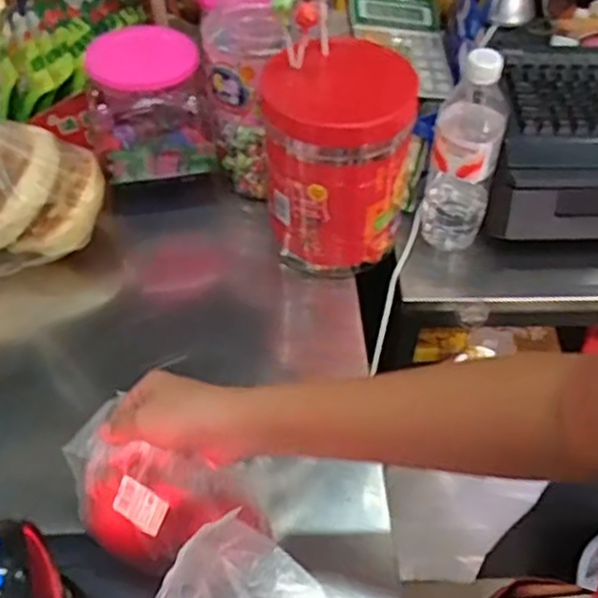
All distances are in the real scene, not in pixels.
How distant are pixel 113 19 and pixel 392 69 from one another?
403mm

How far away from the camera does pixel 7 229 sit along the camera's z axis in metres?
0.758

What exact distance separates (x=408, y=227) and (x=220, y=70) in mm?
281

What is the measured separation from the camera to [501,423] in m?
0.445

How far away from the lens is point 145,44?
823 millimetres

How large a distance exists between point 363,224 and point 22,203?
0.346m

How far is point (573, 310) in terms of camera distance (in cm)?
81.0

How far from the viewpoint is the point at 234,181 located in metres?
0.902

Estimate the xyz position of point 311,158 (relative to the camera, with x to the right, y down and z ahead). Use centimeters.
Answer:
(1.2, -13.2, 70.0)

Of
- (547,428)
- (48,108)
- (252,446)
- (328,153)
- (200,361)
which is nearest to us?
(547,428)

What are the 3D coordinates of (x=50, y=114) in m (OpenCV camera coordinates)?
(-0.293, -0.217, 0.889)

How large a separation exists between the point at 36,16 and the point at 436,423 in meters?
0.759

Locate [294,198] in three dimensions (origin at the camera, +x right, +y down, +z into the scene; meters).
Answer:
(-0.004, -0.101, 0.751)

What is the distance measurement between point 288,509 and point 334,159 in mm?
320

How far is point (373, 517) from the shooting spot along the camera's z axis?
620mm

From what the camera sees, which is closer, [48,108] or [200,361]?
[200,361]

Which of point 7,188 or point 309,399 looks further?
point 7,188

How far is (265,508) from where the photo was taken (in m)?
0.612

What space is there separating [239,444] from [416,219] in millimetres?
433

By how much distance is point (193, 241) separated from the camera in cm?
92.8

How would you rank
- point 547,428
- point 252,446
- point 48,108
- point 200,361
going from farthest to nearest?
point 48,108, point 200,361, point 252,446, point 547,428

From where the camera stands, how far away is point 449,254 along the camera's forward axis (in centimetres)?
84.9

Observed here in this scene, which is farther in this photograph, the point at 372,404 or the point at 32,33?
the point at 32,33
